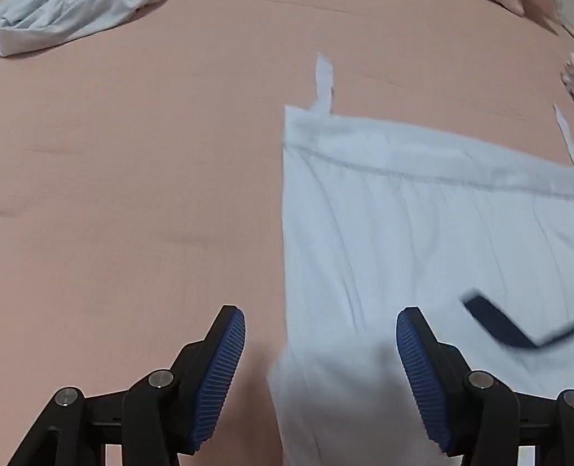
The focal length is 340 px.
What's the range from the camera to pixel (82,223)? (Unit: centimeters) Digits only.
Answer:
19.5
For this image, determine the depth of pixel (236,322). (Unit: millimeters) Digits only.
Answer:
109
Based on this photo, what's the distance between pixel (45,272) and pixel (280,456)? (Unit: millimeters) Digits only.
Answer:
177
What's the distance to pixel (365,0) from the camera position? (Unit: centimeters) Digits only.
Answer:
36.4
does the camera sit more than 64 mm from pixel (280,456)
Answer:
yes
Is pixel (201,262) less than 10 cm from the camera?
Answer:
no
